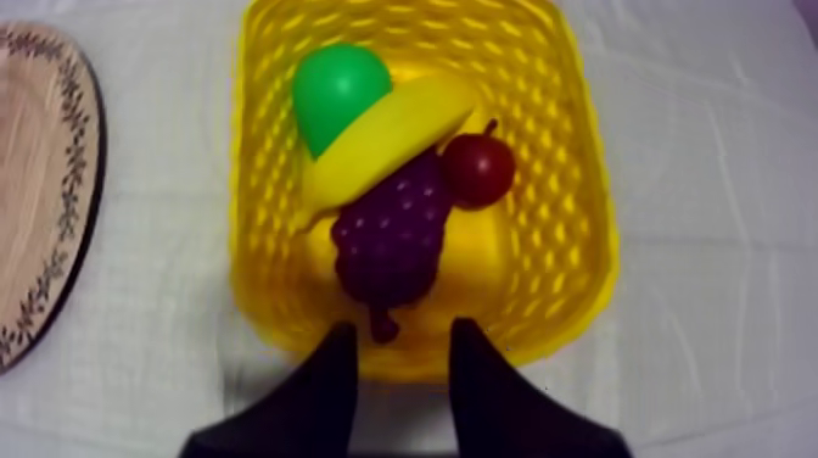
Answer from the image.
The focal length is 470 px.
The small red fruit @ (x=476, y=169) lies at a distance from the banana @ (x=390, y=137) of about 0.06 m.
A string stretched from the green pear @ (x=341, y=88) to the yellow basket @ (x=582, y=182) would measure 0.14 m.
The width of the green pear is 0.06 m.
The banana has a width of 0.03 m.
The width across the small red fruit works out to 0.04 m.
